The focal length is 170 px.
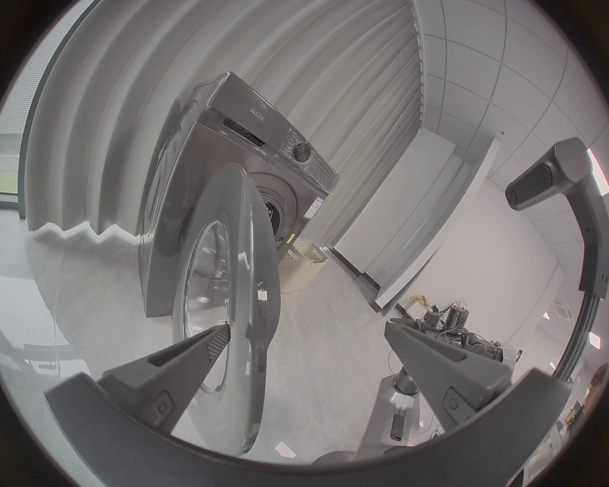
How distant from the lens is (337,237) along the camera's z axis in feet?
9.510

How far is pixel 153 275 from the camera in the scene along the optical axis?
38.6 centimetres

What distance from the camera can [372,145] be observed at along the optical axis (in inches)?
64.48

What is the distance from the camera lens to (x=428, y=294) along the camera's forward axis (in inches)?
85.29

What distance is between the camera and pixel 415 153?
2282 mm

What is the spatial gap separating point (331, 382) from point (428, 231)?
2621mm

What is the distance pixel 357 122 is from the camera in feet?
4.018

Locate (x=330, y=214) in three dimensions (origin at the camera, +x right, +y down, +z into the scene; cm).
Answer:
(33.2, -35.6, 206.4)

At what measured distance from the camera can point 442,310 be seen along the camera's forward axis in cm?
206.1

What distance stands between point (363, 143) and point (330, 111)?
0.668 metres

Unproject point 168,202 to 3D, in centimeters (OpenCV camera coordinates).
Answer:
(-31.6, -9.4, 31.1)

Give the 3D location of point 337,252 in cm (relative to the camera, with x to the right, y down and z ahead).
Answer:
(63.4, 17.7, 303.3)

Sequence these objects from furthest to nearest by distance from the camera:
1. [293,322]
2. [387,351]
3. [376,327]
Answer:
[376,327]
[387,351]
[293,322]

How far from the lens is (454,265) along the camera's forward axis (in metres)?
1.950

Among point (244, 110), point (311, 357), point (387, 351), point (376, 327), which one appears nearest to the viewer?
point (244, 110)

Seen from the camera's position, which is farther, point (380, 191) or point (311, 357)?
point (380, 191)

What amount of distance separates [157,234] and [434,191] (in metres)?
3.249

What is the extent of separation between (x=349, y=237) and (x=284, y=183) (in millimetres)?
2540

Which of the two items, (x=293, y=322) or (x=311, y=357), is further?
(x=293, y=322)

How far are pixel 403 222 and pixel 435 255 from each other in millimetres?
936

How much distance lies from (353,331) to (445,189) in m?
2.650

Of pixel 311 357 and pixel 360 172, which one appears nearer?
pixel 311 357

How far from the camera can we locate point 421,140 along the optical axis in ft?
7.250
